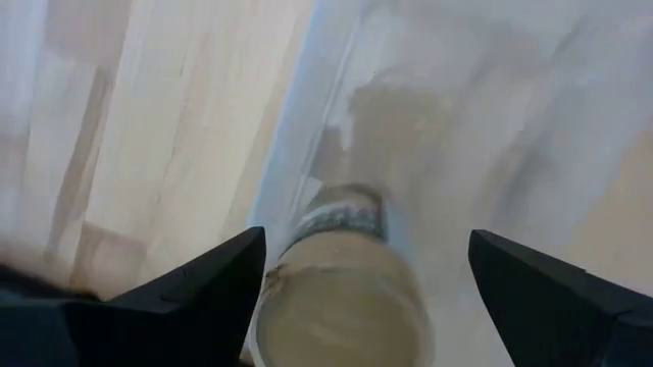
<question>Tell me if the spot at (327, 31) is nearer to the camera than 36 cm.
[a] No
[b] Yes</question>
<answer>b</answer>
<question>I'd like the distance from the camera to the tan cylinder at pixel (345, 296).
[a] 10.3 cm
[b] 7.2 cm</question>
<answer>a</answer>
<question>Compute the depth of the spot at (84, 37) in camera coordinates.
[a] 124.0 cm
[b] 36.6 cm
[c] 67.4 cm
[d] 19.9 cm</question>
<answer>d</answer>
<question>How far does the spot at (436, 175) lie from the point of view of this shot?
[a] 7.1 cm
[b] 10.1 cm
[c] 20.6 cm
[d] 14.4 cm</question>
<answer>c</answer>
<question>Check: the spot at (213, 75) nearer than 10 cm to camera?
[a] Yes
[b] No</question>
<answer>b</answer>
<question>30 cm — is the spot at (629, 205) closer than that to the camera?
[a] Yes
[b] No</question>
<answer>a</answer>
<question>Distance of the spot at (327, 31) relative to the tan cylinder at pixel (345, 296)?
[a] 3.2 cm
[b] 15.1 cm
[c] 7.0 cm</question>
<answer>b</answer>
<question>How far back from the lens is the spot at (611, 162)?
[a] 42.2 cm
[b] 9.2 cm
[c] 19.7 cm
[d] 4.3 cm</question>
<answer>c</answer>
